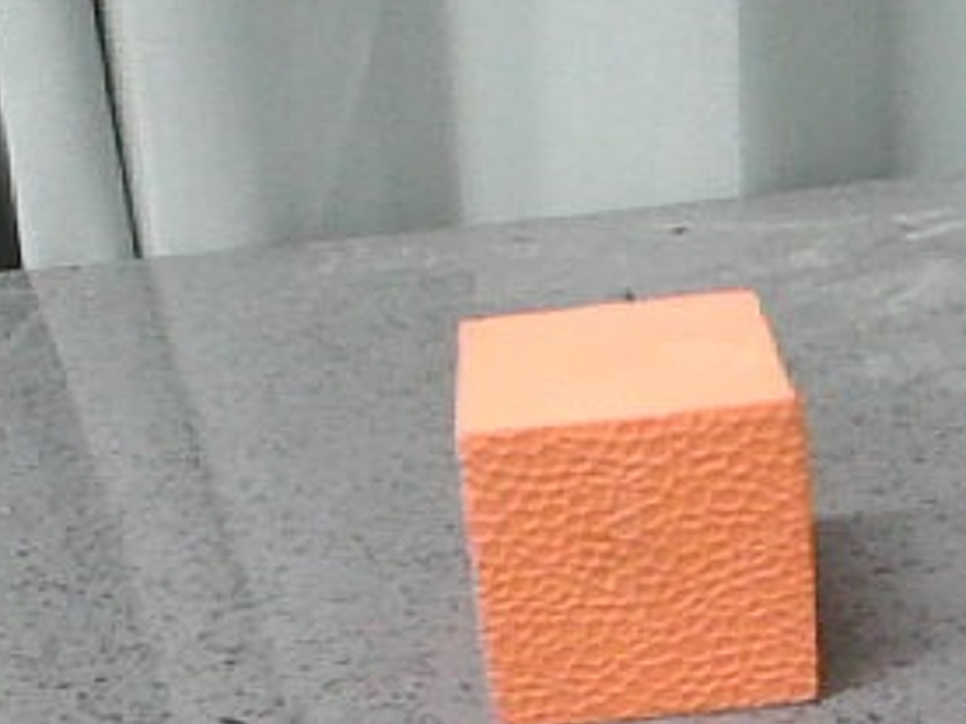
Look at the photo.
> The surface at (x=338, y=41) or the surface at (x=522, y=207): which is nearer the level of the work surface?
surface at (x=522, y=207)
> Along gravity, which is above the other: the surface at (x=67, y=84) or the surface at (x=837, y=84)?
surface at (x=67, y=84)
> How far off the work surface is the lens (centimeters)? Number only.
16.2
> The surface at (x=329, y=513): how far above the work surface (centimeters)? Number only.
0.0
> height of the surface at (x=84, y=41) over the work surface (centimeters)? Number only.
8.0
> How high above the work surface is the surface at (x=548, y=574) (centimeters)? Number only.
3.2
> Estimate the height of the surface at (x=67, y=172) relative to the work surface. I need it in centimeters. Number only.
3.5
